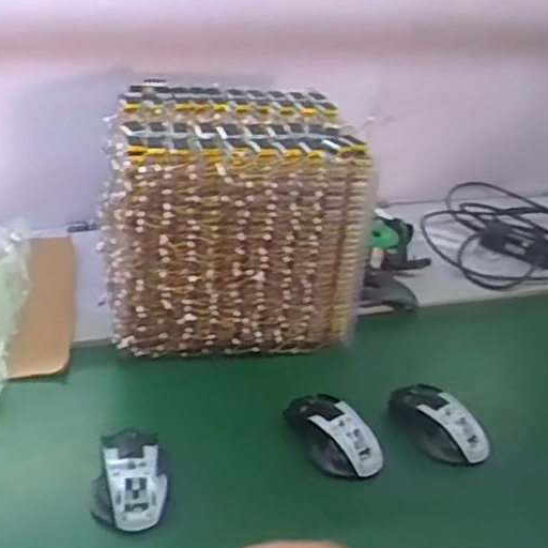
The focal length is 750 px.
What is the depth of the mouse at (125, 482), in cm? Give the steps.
Edges: (129, 429), (130, 535)
Physical size ≈ 10.2 cm
Apparent size = √((130 - 129)² + (535 - 429)²) = 106 px
Depth = focal length × physical size / apparent size = 750 × 10.2 / 106 = 72.2 cm
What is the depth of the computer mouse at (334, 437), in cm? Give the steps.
Edges: (302, 397), (368, 479)
Physical size ≈ 11.1 cm
Apparent size = √((368 - 302)² + (479 - 397)²) = 105 px
Depth = focal length × physical size / apparent size = 750 × 11.1 / 105 = 79.3 cm
